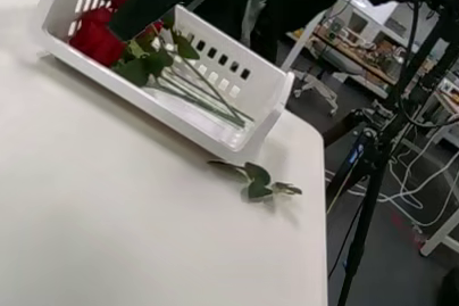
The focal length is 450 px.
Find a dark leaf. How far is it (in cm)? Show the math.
Position in the image: (184, 49)
Opposite edges: (171, 34), (193, 60)
Size in pixels = sqrt((193 - 171)**2 + (60 - 34)**2) = 34 px
Real size ~ 6.3 cm
Distance = focal length * real size / size in pixels = 450 * 6.3 / 34 = 83.4 cm
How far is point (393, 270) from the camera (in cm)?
240.8
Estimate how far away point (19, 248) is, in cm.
36.9
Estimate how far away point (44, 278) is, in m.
0.36
